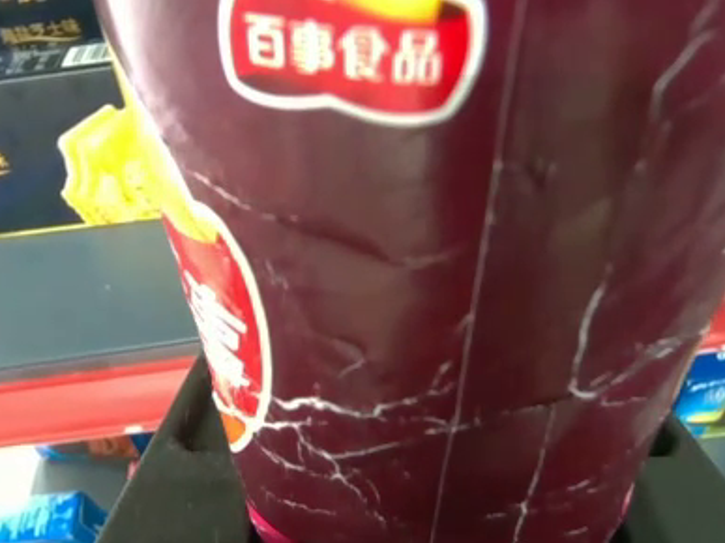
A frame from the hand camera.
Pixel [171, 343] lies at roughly 31.5 centimeters from the camera.
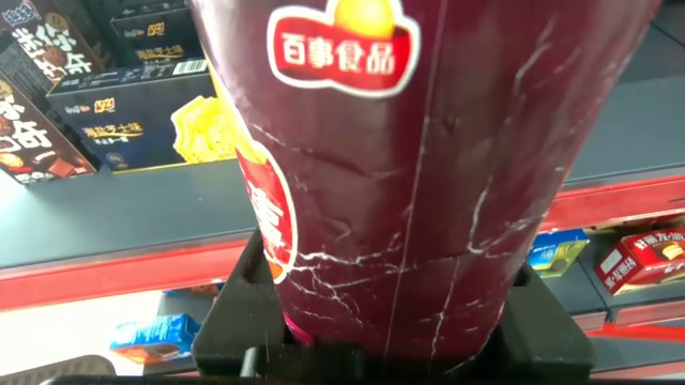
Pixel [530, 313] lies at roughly 7.6 centimeters from the camera.
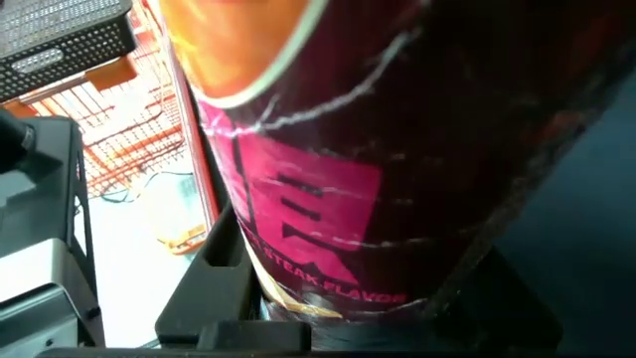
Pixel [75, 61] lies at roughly 55.8 centimeters from the camera.
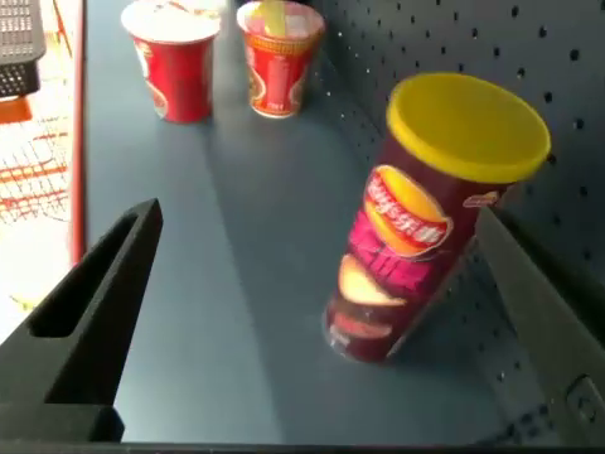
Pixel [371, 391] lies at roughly 32.4 centimeters from the camera.
